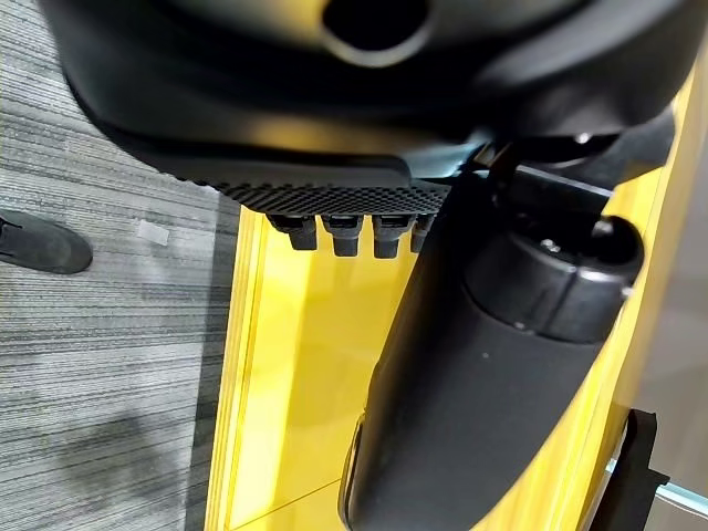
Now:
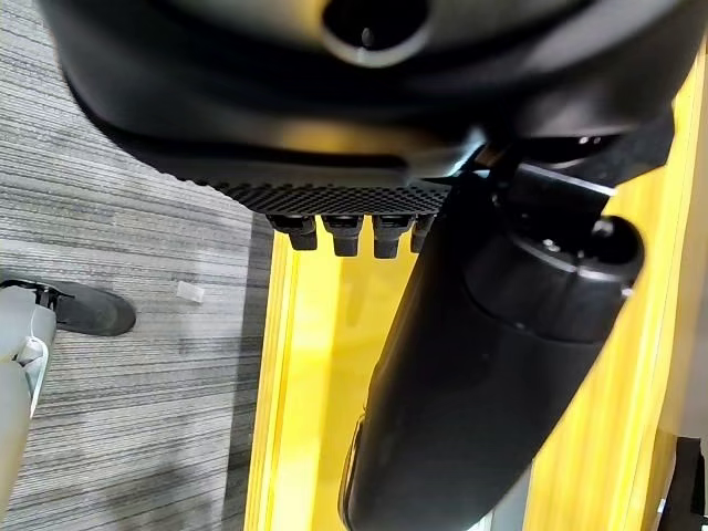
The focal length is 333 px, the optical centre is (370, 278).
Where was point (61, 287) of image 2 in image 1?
[7, 215]
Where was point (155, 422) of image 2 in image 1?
[117, 367]
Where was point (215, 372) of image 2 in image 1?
[181, 320]
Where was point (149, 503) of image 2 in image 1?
[113, 448]
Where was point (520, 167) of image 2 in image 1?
on the gripper
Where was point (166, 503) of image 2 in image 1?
[131, 449]
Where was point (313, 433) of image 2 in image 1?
[284, 384]
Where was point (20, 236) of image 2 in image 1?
out of view
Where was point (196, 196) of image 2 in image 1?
hidden
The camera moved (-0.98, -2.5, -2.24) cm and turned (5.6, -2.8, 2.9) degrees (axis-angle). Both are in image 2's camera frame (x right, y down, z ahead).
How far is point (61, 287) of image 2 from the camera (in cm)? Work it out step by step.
Match in image 1: (7, 215)
Lens distortion: too large to triangulate
Estimated depth ≈ 44.9 cm
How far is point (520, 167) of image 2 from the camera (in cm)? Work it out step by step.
Match in image 1: it moves with the camera, so can't triangulate
Estimated depth ≈ 6.2 cm
